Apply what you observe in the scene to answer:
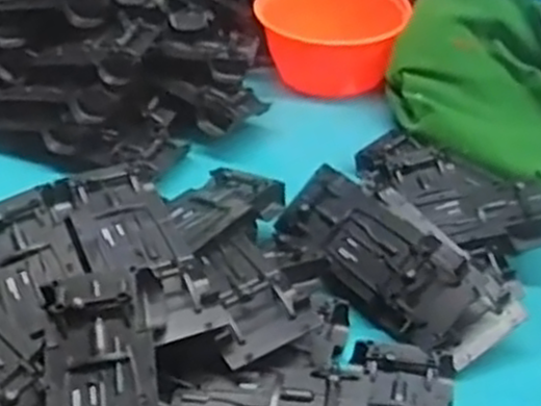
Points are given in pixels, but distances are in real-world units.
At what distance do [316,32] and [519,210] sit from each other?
0.365 metres

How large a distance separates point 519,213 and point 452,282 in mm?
108

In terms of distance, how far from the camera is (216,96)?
79.7cm

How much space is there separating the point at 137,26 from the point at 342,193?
265 millimetres

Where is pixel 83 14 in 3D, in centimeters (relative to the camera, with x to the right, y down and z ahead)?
(-17.6, -17.8, 78.7)

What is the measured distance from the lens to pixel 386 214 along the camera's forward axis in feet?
2.054

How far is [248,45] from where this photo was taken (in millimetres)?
814

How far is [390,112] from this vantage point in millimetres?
836

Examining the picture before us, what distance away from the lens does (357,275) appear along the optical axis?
61.3cm

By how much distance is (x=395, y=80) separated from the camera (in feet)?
2.689

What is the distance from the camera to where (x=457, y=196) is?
2.202 feet

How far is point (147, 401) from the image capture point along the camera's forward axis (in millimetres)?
468

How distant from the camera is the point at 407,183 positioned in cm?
71.1

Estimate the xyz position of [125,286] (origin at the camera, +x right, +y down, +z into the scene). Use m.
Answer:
(-0.090, 0.054, 0.499)

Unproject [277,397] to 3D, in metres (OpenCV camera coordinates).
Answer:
(0.006, 0.128, 0.502)
